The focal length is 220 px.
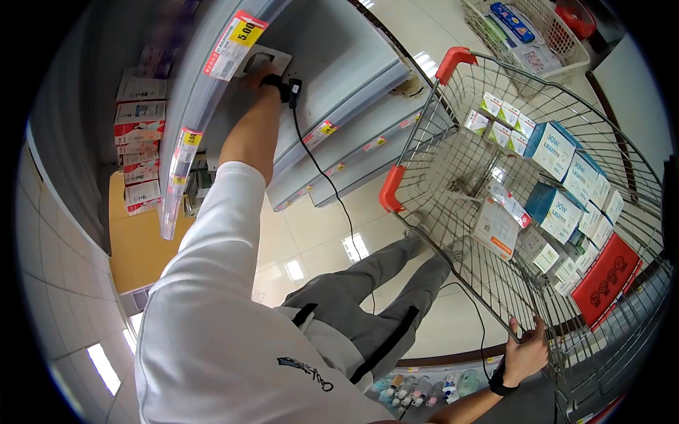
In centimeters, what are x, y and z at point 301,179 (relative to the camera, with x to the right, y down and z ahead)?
(-21.5, -14.7, 97.4)

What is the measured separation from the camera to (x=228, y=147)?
25.6 cm

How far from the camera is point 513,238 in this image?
0.471 m

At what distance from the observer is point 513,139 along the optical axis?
1.293 ft

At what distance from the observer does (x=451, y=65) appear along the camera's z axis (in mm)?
299

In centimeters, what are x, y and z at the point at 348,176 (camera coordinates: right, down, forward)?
(0.1, -18.9, 117.3)

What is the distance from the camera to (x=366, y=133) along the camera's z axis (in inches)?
29.01

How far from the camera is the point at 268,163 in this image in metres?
0.291

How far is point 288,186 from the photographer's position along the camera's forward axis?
3.338 ft

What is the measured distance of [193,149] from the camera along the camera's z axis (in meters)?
0.290

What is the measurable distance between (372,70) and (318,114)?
0.157 m

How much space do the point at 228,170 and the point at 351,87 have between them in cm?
30.1

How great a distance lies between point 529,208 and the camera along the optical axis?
44.4 cm

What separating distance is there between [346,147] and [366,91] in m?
0.402

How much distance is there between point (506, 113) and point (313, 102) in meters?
0.475

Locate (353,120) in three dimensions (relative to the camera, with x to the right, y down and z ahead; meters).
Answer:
(0.018, -0.318, 0.715)
